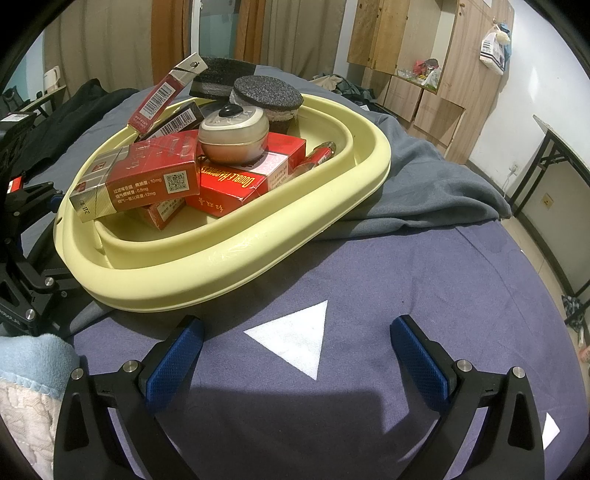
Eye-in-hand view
Tell me if the surface at (248, 67) is farther away than the white triangle at (295, 336). Return a boolean.
true
the depth at the cream jar at (234, 135)? A rough figure will do.
124 mm
Which is closer to the camera if you compare the surface at (422, 272) and the surface at (170, 319)?
the surface at (170, 319)
Which of the two, the blue-covered bench at (406, 281) or the surface at (184, 287), is further from the camera?
the blue-covered bench at (406, 281)
The surface at (319, 305) — depth? A rough figure will do.
118 mm
depth of the surface at (319, 255)
A rough figure will do.
136 mm
does the surface at (383, 164) sit further than 300 mm away from the lens
Return a boolean.
false
